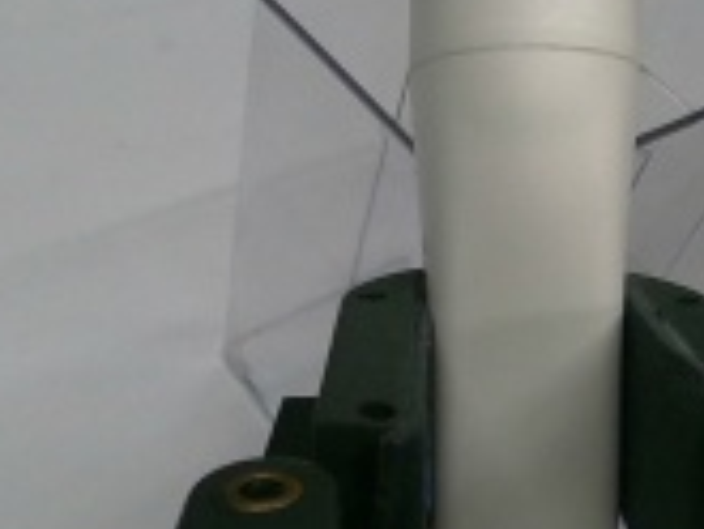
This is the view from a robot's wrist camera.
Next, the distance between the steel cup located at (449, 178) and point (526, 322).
I can't spot any steel cup.

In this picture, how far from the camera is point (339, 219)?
Approximately 16.6cm

